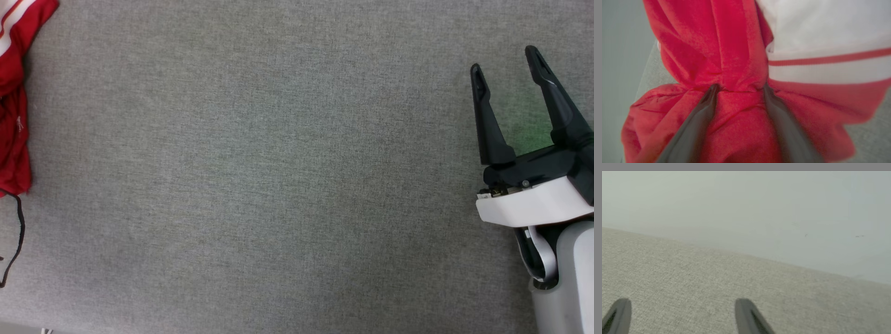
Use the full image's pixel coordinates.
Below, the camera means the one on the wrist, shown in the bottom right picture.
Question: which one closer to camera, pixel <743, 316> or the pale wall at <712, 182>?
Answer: Pixel <743, 316>.

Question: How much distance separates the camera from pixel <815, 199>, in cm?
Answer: ~42.1 cm.

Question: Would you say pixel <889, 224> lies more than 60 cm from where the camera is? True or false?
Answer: False.

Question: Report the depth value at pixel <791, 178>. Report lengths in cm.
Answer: ~41.6 cm.

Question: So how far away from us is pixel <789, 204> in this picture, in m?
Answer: ~0.432 m.

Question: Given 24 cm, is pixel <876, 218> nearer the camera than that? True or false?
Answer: False.

